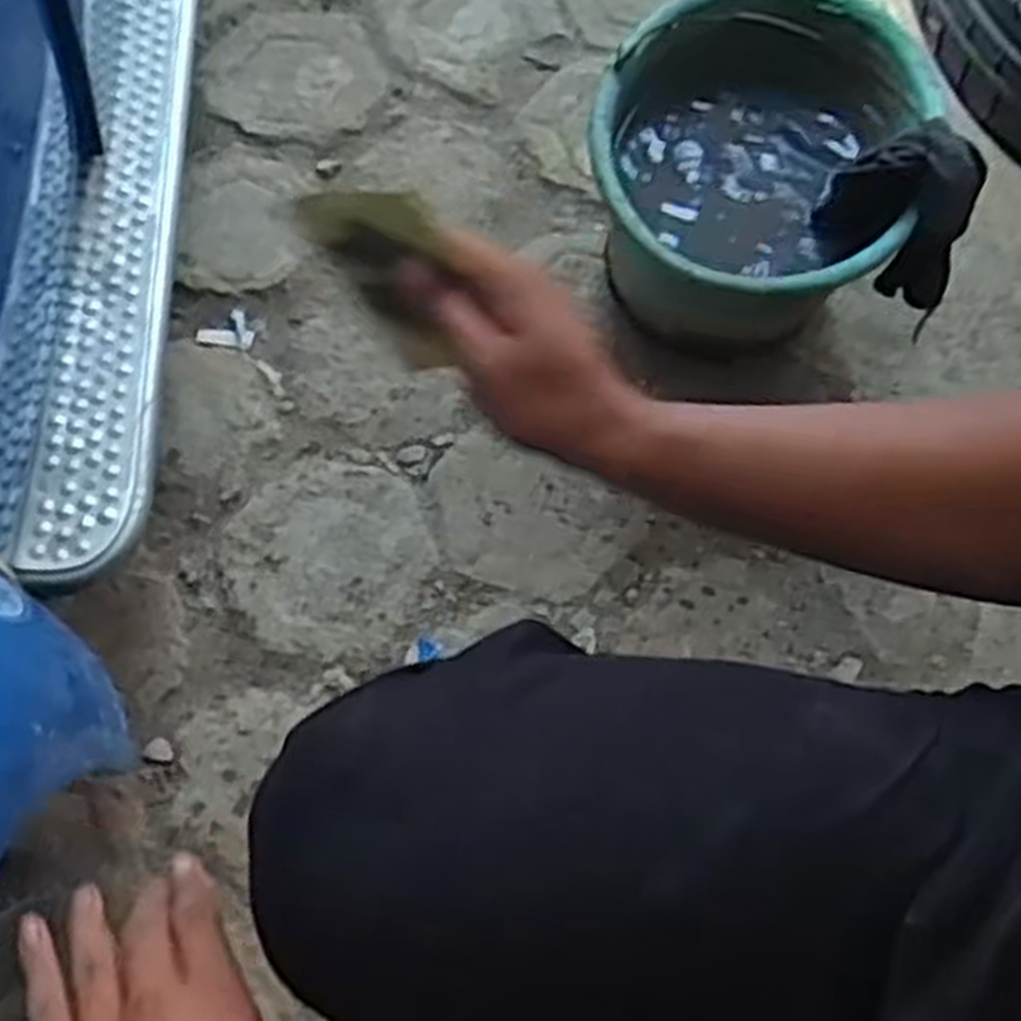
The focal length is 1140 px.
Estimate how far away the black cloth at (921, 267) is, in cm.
91.3
